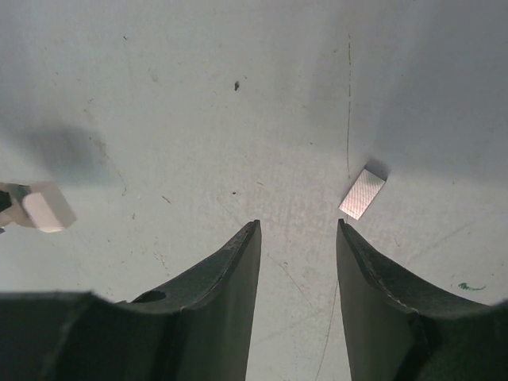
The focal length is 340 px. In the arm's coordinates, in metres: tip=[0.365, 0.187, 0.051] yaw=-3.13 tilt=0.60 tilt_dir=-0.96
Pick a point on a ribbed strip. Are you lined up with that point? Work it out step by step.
Ribbed strip: at (363, 194)
Going straight down, the gripper lands at: (324, 195)
Error right in the picture ≈ 0.021 m
Error up in the picture ≈ 0.005 m
Picture right, in the arm's axes = (cos(yaw), sin(yaw)) = (cos(-3.13), sin(-3.13)) = (-1.000, -0.012)
Picture up, in the arm's axes = (-sin(yaw), cos(yaw)) = (0.012, -1.000)
Move = error right · picture right + error up · picture up = 0.021 · (-1.000, -0.012) + 0.005 · (0.012, -1.000) = (-0.021, -0.005) m
Target = tip + move = (0.365, 0.187) + (-0.021, -0.005) = (0.344, 0.182) m
Distance to move = √((-0.021)² + (-0.005)²) = 0.022 m
Lined up (within 0.02 m)? 0.022 ≥ 0.02, so no
